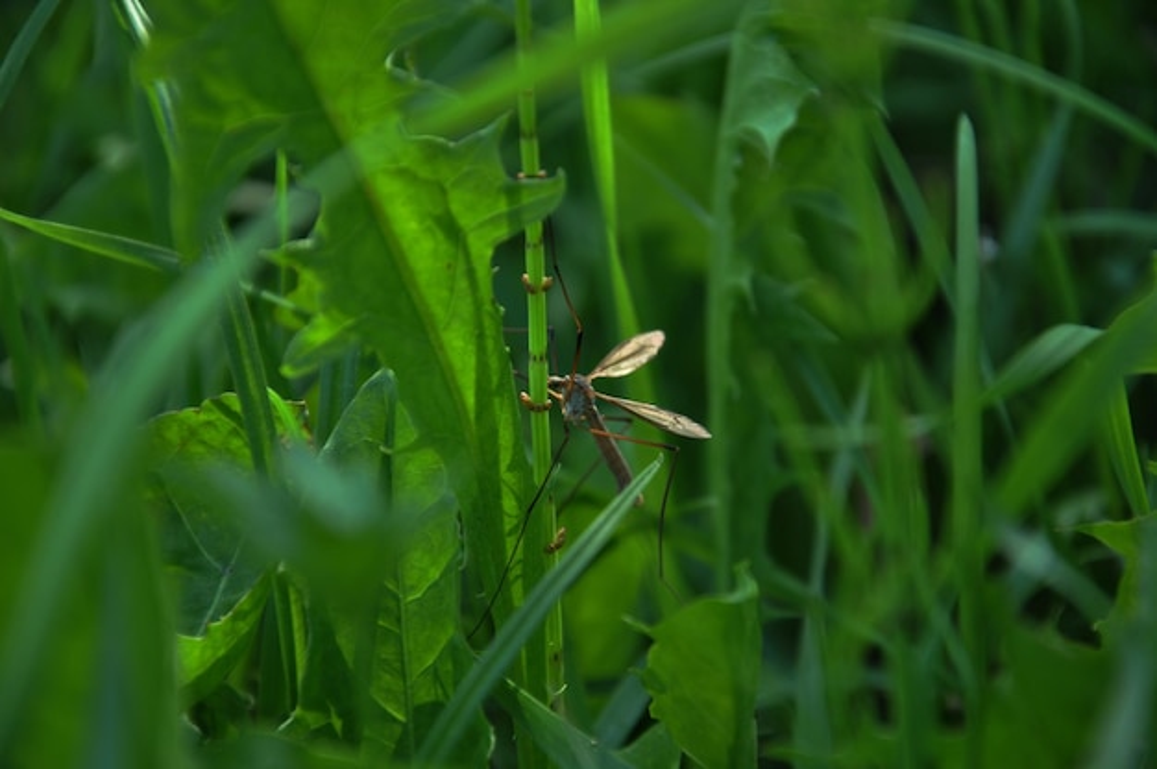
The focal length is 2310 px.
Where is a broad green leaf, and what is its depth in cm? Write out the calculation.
Pixel: (396, 590)
Edges: (377, 753), (392, 376)
Apparent size = sqrt((392 - 377)^2 + (753 - 376)^2) = 377 px
Physical size: about 4.3 cm
Distance from the camera = focal length * physical size / apparent size = 2310 * 4.3 / 377 = 26.3 cm
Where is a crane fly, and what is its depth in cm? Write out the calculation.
Pixel: (594, 424)
Edges: (472, 634), (620, 342)
Apparent size = sqrt((620 - 472)^2 + (634 - 342)^2) = 327 px
Physical size: about 4.3 cm
Distance from the camera = focal length * physical size / apparent size = 2310 * 4.3 / 327 = 30.4 cm
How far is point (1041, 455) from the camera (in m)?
0.227
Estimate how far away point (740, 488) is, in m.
0.353
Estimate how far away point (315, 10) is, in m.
0.263
